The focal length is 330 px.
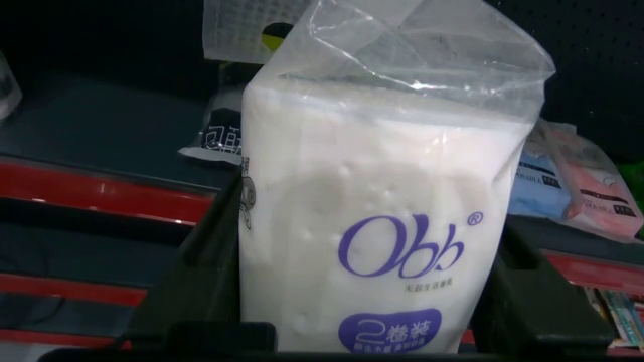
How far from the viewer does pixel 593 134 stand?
24.76 inches

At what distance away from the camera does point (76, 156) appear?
0.34 m

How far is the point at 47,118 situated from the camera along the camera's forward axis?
359mm

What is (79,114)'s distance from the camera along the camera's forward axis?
371 mm

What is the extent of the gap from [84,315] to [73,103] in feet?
2.73

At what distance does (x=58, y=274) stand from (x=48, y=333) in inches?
16.83

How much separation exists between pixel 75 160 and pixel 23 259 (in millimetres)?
478

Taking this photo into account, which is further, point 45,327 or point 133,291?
point 45,327

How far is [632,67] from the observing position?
0.53 metres

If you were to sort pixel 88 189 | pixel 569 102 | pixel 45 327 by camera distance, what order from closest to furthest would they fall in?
pixel 88 189 → pixel 569 102 → pixel 45 327

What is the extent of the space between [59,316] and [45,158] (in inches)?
33.34

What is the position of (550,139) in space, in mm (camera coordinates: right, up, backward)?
(358, 66, -499)

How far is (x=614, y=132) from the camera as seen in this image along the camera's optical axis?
2.062 ft

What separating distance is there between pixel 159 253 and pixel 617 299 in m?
1.18

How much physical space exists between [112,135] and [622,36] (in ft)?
2.37

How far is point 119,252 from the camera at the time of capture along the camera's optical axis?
68.3 centimetres

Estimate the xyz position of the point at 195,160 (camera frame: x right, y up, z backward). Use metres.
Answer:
(-0.140, 0.024, -0.372)

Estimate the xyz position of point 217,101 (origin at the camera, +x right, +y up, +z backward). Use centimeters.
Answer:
(-12.0, 9.6, -38.9)

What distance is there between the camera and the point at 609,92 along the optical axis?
0.56 meters

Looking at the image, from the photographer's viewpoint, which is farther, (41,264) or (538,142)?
(41,264)

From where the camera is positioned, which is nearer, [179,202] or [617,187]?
[179,202]

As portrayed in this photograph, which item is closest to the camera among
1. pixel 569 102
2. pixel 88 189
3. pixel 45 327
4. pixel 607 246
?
pixel 88 189

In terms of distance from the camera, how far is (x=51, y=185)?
336 millimetres
